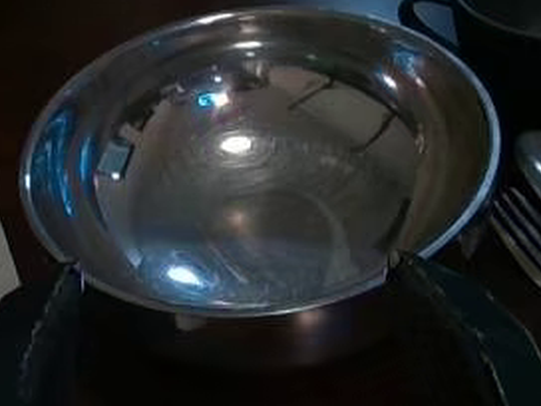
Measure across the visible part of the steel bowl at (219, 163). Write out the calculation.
Actual size ≈ 17.6 cm
Edges: (20, 173), (498, 150)
Size in the image = √((498 − 20)² + (173 − 150)²) = 479 px
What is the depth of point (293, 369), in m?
0.30
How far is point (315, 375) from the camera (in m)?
0.30
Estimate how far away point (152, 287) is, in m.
0.32
